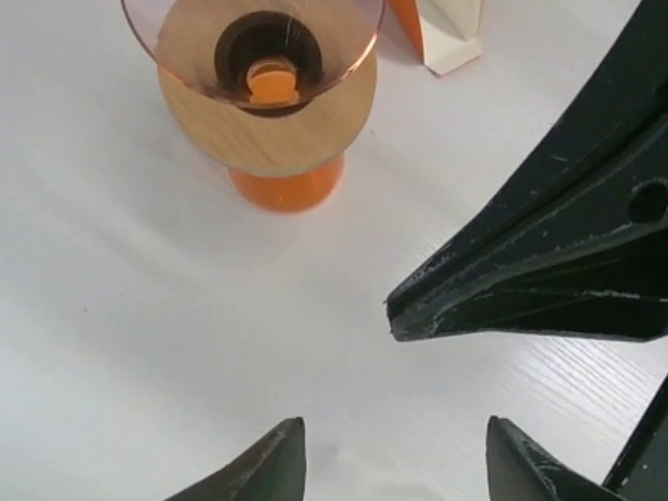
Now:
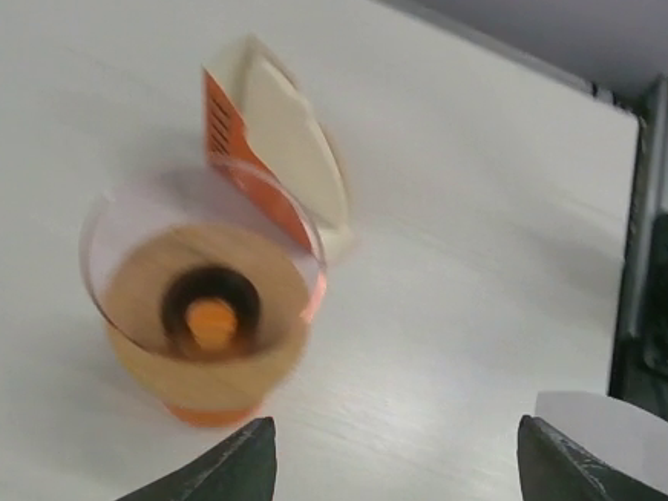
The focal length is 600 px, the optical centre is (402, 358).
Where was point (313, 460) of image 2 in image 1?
[359, 277]
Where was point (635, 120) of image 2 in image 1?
out of view
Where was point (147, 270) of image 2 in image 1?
[214, 5]
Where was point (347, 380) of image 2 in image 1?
[419, 206]
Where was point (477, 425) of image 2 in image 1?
hidden
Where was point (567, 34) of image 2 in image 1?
out of view
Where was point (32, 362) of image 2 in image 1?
[116, 98]
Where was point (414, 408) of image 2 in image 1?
hidden
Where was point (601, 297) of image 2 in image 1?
out of view
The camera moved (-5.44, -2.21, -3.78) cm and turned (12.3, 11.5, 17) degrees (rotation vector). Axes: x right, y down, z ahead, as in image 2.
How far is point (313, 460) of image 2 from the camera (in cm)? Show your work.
Same point in image 1: (359, 277)
Lens distortion: small
Corrected for the turn = (359, 277) rotated by (-12.3, -11.5, -17) degrees = (233, 439)
Parallax in x = 233 - 313 = -80 px
Pixels from centre = 233 - 402 = -169 px
Depth = (focal length × move right - pixels from centre × move ahead) / parallax = (600 × (-5.44) - (-169) × (-3.78)) / (-80) = (-3264 - 638.82) / (-80) = -3902.82 / (-80) = 48.8 cm
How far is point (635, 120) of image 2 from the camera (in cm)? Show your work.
Same point in image 1: out of view, so can't triangulate
Depth ≈ 72.5 cm
